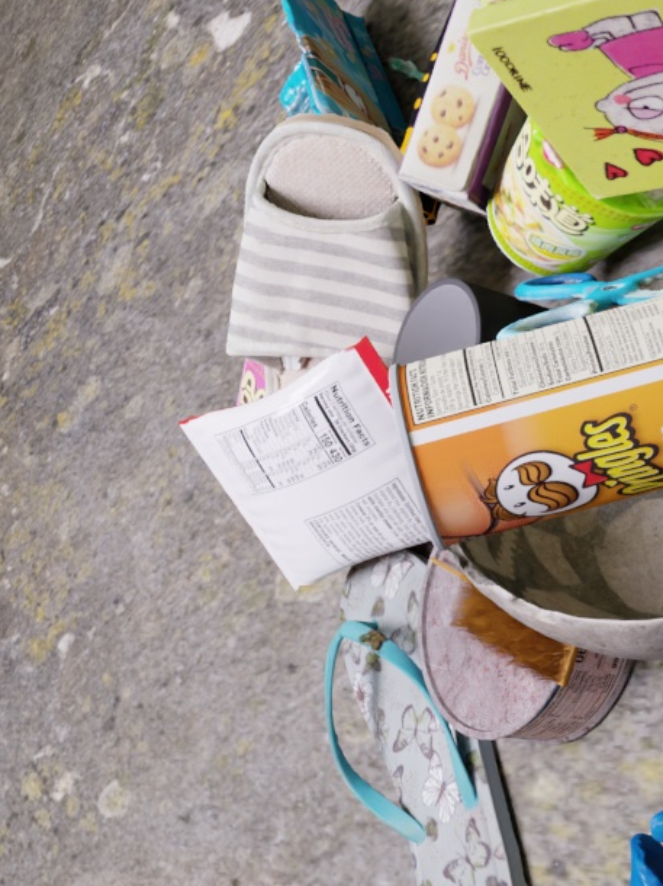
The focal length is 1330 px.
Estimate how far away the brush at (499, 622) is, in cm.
65.6
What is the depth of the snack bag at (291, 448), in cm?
77.2
